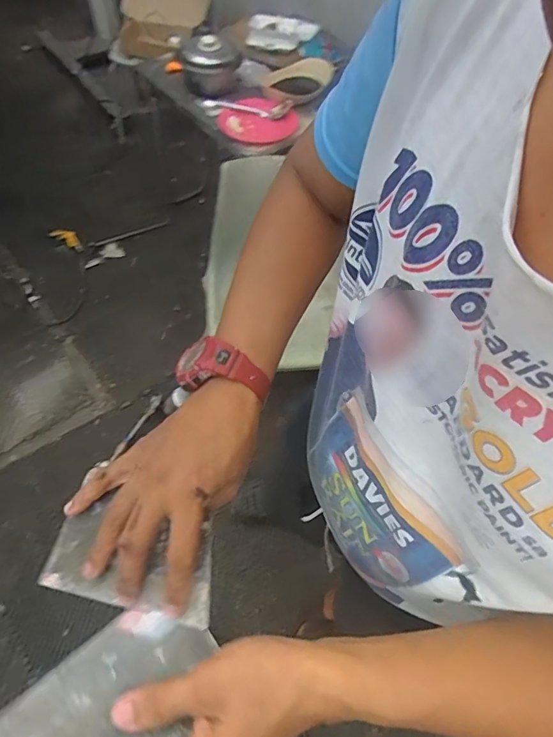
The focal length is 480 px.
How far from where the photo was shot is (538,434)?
23.5 centimetres

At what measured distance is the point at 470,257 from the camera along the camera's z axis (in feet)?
0.83

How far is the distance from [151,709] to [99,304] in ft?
5.82

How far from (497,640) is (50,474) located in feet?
4.67

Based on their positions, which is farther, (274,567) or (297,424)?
(274,567)

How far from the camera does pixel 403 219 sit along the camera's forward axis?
0.29m

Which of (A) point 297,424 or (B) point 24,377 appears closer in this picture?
(A) point 297,424

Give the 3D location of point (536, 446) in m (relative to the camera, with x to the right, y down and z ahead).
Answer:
(0.130, 0.039, 0.238)

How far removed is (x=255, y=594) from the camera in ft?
4.36

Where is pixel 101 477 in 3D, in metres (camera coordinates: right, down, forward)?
(-0.140, 0.087, 0.381)

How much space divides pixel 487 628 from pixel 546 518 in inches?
5.68

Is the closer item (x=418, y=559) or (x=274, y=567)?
(x=418, y=559)

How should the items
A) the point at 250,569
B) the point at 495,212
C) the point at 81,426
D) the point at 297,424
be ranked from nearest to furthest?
the point at 495,212 < the point at 297,424 < the point at 250,569 < the point at 81,426

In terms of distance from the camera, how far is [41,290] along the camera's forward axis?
75.00 inches

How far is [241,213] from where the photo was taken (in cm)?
139.3

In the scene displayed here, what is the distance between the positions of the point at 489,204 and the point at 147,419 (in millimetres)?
1422

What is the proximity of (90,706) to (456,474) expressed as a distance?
28.3 cm

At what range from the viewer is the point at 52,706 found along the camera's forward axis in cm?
31.2

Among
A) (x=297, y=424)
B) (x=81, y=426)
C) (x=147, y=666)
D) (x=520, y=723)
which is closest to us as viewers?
(x=520, y=723)

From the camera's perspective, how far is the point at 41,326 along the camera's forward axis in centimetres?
180.2

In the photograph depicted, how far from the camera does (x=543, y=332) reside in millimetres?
215

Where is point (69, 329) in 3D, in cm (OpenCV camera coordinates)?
(-78.2, -14.9, 180.4)

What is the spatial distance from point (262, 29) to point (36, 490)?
5.703ft
